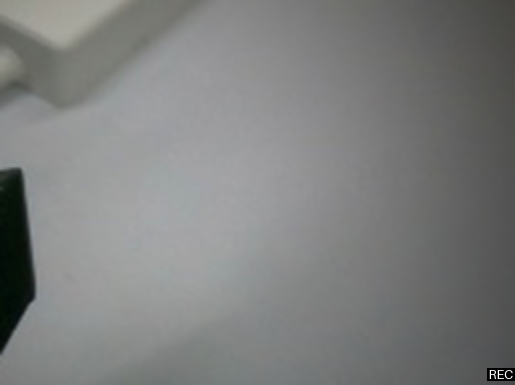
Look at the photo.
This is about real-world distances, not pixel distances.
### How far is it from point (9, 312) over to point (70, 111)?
112 mm

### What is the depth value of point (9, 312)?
88 mm

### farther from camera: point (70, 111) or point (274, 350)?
point (70, 111)

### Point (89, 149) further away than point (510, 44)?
no

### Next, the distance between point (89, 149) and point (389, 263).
95 mm

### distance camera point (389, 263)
176 mm

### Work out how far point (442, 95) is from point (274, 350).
129 mm

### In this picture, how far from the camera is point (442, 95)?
231 mm

